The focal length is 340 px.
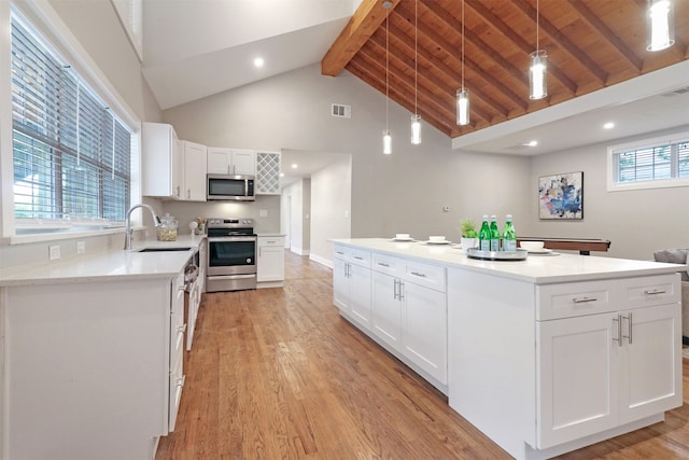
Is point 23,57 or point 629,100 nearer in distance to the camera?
point 23,57

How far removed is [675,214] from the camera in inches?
207

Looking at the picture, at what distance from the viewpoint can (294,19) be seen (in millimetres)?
4402

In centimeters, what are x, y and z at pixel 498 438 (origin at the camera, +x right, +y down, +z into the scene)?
(76, 102, 168)

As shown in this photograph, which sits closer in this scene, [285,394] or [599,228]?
[285,394]

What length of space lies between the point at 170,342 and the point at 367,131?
5.59 metres

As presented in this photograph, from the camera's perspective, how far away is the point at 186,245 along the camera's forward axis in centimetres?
335

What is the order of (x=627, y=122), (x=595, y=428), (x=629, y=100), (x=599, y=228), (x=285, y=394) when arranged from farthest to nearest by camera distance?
1. (x=599, y=228)
2. (x=627, y=122)
3. (x=629, y=100)
4. (x=285, y=394)
5. (x=595, y=428)

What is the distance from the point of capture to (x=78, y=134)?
2283 millimetres

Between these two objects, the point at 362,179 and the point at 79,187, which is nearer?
the point at 79,187

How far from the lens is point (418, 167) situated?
6.85 m

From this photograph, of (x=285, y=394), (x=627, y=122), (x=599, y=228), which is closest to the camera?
(x=285, y=394)

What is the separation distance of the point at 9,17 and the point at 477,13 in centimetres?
441

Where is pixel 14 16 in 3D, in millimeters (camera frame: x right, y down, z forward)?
(-1492, -964, 1545)

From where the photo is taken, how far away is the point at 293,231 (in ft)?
37.2

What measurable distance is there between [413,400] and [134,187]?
354cm

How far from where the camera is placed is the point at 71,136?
218 cm

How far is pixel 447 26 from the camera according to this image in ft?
14.8

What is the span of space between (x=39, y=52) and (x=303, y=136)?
14.3 feet

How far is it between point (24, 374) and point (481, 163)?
25.1ft

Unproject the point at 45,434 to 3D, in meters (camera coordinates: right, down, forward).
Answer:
(-1.24, 0.85, 1.42)

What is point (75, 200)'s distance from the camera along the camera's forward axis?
2262mm

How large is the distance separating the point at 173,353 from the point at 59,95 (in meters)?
1.68
